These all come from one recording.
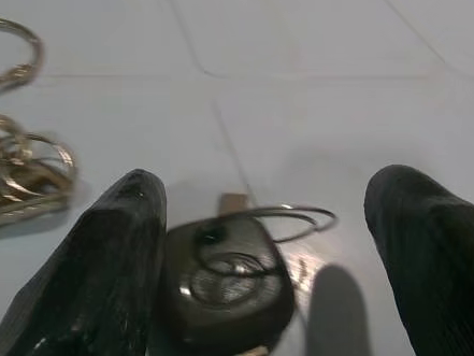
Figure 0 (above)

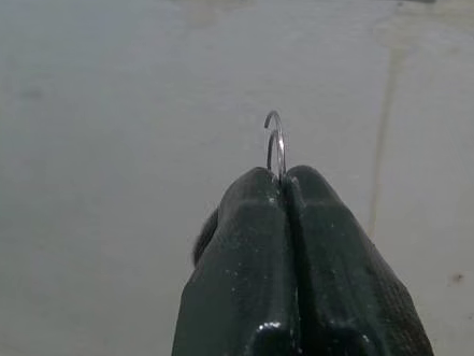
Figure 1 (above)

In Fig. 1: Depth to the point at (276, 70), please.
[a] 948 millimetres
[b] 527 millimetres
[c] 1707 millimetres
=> b
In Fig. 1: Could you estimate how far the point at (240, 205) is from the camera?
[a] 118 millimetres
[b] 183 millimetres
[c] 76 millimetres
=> c
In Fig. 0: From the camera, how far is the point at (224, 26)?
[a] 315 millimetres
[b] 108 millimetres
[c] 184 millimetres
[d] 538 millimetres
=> c
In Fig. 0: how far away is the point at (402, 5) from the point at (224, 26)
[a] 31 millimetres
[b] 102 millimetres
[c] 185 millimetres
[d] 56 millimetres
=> b
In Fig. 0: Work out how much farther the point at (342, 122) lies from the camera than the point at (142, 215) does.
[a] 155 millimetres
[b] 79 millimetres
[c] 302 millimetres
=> b
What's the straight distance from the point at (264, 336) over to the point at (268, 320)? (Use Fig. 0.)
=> 4 millimetres
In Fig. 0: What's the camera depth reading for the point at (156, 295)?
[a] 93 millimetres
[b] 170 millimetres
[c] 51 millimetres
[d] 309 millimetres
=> a
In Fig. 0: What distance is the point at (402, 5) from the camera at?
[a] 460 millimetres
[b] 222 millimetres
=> b
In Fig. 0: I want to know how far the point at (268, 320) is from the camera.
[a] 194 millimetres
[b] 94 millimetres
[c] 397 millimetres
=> b
